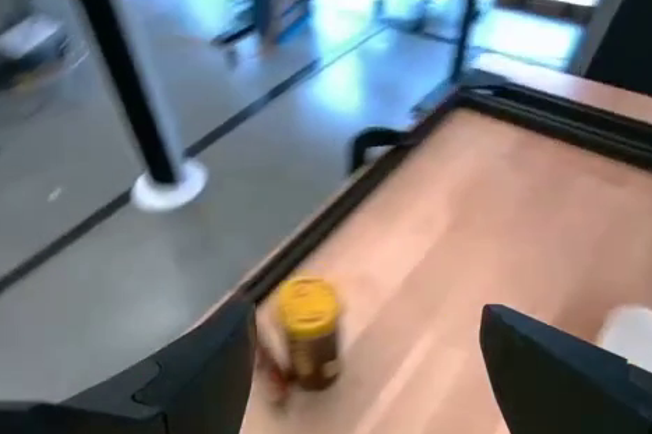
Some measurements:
For the fingers to line up with the jar at pixel x=309, y=330, the hand should shift 16 mm left.
In the eye-in-hand camera, the up/down gap between the gripper's aim and the jar at pixel x=309, y=330 is 107 mm down.
The estimated depth of the jar at pixel x=309, y=330 from the camera is 315 mm.
